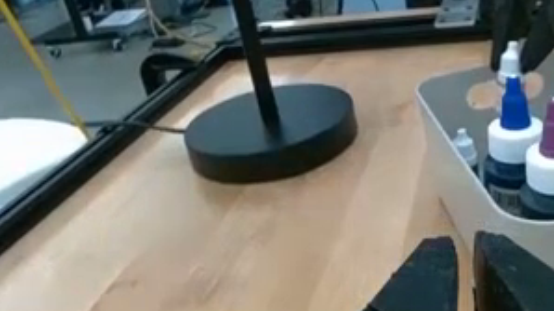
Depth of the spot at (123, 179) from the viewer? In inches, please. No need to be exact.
Its depth is about 22 in.
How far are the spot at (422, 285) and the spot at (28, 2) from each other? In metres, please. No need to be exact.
About 5.22 m, straight-line.
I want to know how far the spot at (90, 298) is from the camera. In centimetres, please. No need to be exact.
That's 42 cm.
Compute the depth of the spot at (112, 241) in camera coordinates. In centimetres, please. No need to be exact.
Estimated at 48 cm.
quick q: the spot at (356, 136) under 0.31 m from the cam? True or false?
False
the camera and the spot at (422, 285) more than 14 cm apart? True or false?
False
